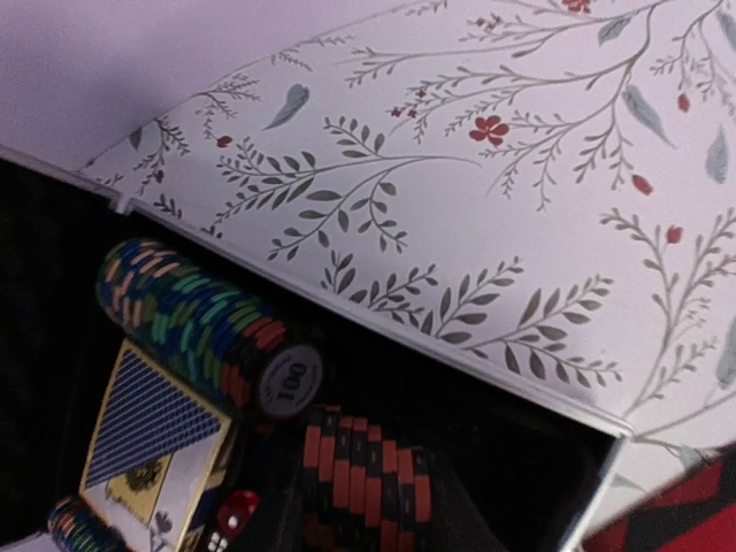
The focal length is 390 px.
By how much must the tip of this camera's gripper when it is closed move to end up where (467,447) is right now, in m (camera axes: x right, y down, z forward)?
(0.030, 0.001, 0.013)

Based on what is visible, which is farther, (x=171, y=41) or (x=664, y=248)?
(x=171, y=41)

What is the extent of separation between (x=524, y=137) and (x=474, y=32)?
0.06 m

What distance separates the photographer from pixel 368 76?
0.536 feet

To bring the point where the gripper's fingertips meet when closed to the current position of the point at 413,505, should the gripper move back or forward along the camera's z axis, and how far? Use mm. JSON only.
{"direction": "back", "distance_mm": 26}

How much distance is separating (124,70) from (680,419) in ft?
0.96

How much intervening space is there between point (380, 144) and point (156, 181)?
0.12 m

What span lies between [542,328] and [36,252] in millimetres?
194

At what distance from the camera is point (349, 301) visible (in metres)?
0.15

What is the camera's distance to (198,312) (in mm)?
120

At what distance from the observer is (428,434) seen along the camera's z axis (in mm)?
112

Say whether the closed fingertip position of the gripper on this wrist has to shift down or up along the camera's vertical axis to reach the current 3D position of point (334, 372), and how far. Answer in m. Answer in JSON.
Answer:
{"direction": "up", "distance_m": 0.018}

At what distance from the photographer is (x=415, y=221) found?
147mm

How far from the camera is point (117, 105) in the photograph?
17.9cm

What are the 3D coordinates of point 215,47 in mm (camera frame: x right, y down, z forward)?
(-75, -113, 167)

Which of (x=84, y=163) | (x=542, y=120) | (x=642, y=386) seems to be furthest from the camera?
(x=84, y=163)

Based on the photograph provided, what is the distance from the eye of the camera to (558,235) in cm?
13.1

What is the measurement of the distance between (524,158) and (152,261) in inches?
5.75

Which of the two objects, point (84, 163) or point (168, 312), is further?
point (84, 163)

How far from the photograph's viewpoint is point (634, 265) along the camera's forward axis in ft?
0.40

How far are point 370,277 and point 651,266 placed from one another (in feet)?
0.36

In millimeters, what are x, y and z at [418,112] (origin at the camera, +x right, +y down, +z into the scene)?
(22, -66, 154)

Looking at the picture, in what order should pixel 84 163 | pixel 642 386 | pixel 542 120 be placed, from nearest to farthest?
pixel 642 386 < pixel 542 120 < pixel 84 163

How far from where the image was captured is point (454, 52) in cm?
15.4

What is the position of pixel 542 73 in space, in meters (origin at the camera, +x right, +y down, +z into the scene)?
(0.076, -0.085, 0.142)

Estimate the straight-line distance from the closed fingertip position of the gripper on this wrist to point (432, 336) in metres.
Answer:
0.06
